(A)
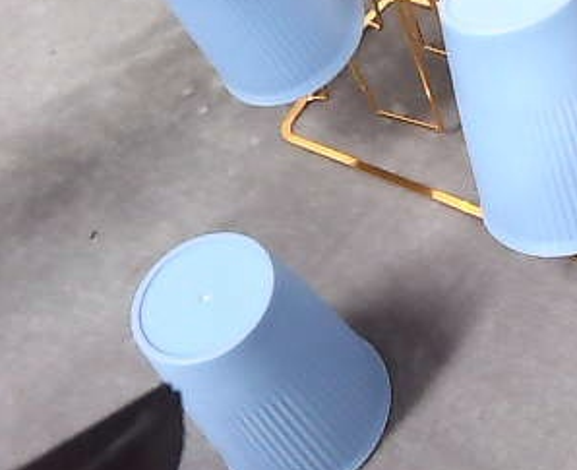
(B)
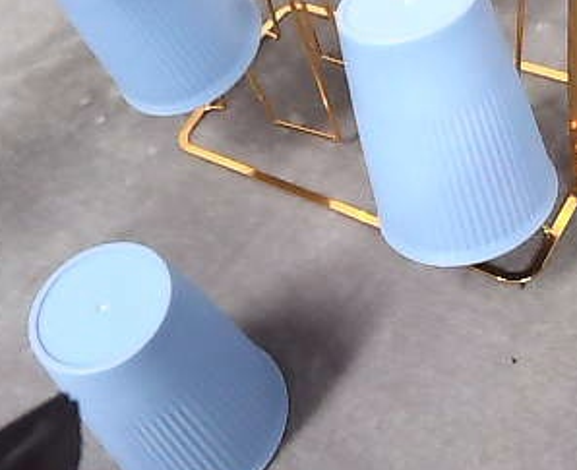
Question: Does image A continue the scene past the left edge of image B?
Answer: yes

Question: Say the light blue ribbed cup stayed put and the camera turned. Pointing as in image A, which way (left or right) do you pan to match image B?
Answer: right

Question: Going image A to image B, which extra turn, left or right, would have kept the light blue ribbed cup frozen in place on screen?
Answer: left

